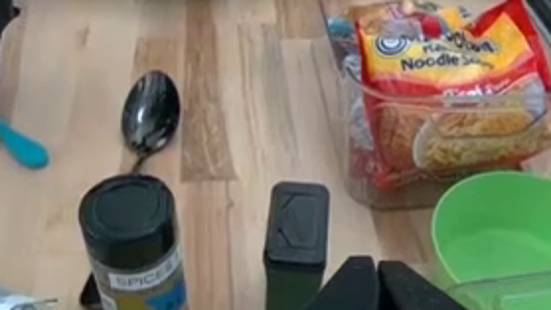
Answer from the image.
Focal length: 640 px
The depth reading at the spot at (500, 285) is 27.6 cm.
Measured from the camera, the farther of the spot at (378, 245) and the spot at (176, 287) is the spot at (378, 245).
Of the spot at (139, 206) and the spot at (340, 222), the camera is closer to the spot at (139, 206).
